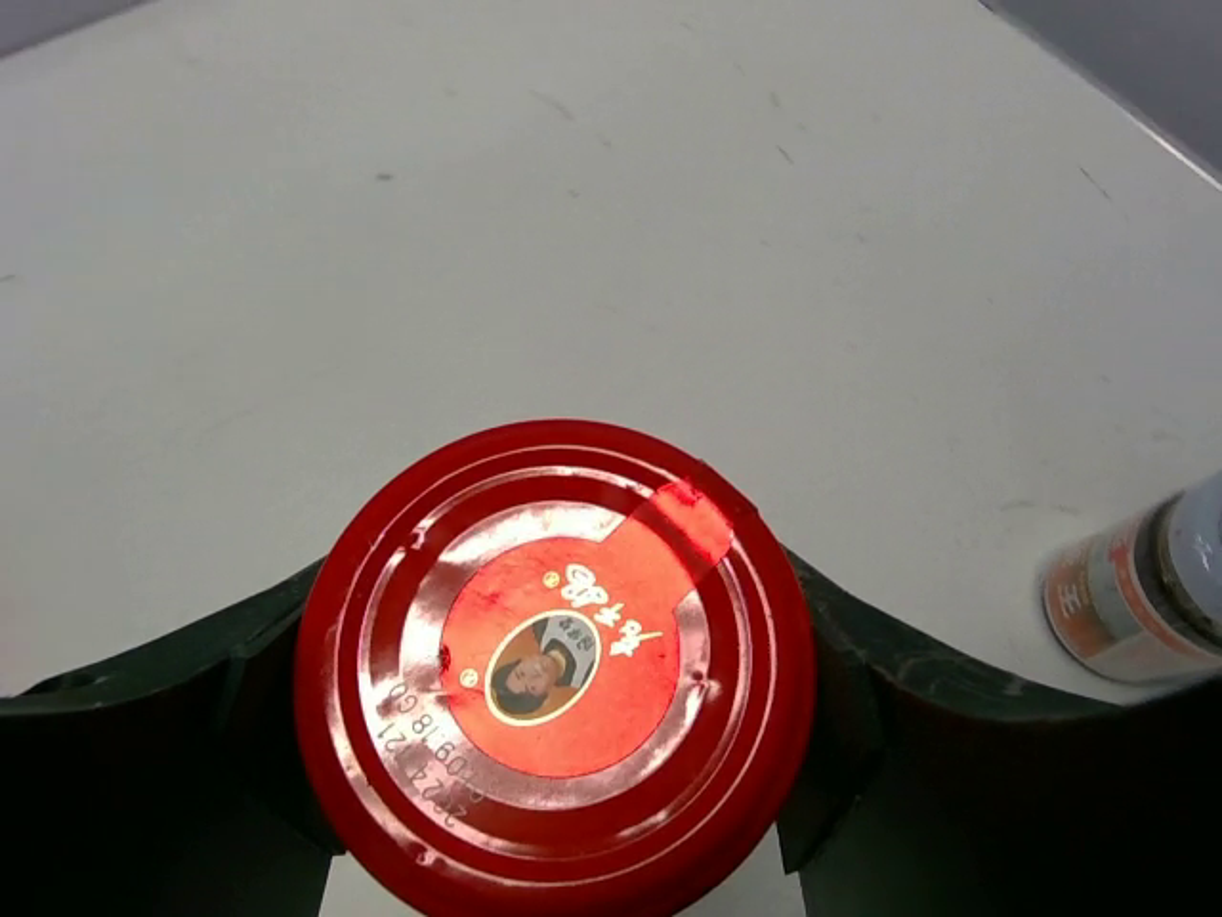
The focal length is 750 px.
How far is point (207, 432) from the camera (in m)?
0.36
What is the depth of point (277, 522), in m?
0.34
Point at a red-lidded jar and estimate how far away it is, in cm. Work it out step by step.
Location: (558, 644)
Edge pixels: (296, 668), (814, 668)
Span in pixels = 814 - 296 = 518 px
Actual span ~ 5.6 cm
Depth = focal length * actual span / span in pixels = 750 * 5.6 / 518 = 8.1 cm
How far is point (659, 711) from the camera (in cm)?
8.5
